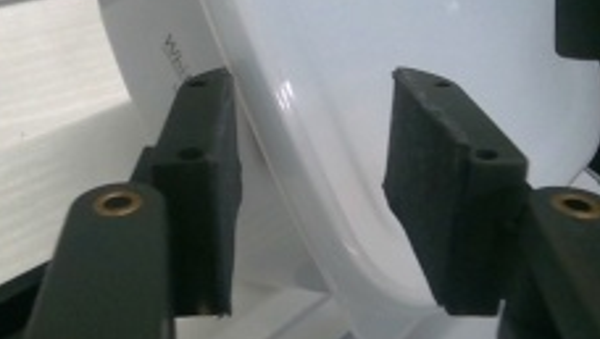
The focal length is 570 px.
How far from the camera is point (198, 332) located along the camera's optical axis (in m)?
0.339

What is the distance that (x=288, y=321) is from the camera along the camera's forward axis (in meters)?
0.362

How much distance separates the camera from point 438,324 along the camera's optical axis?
1.356 ft

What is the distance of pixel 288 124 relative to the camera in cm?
12.0

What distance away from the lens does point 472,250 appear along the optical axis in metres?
0.082

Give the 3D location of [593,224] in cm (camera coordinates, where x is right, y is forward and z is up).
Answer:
(3.4, 6.8, -0.6)

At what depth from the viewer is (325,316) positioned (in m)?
0.371

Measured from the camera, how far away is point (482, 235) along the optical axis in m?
0.081

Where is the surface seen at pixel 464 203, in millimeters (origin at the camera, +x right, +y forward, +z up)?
(22, 79, -5)

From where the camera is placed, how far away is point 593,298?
0.185 ft

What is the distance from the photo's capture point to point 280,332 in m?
0.356
